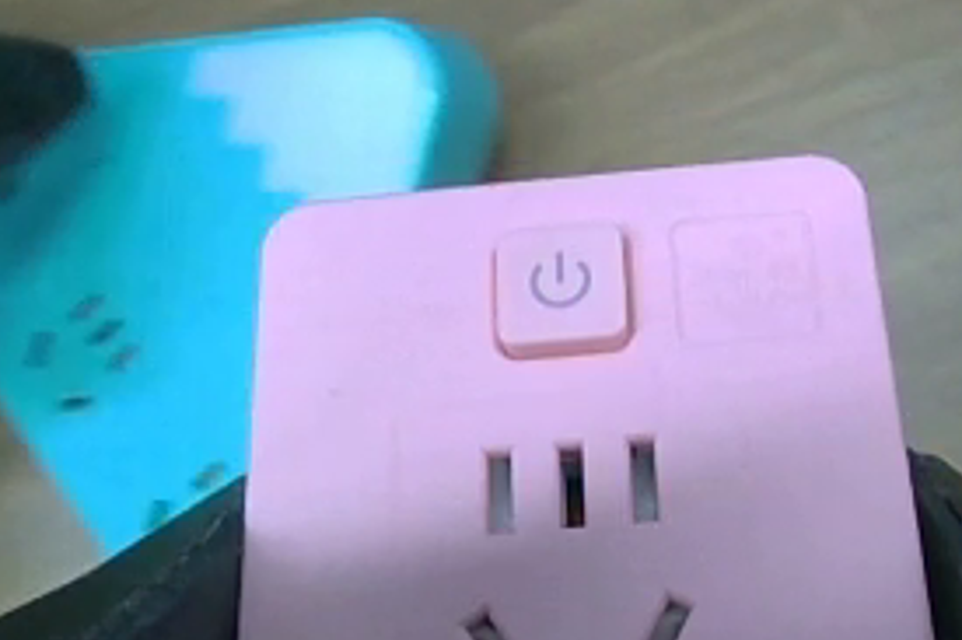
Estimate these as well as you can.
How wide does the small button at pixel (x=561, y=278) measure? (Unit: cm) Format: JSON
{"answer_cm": 1.2}

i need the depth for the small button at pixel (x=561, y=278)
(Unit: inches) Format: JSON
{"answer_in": 5.0}

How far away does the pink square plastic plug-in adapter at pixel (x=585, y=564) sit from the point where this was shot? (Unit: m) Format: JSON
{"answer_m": 0.118}

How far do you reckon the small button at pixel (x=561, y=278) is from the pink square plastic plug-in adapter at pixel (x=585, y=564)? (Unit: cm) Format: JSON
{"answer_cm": 2.6}

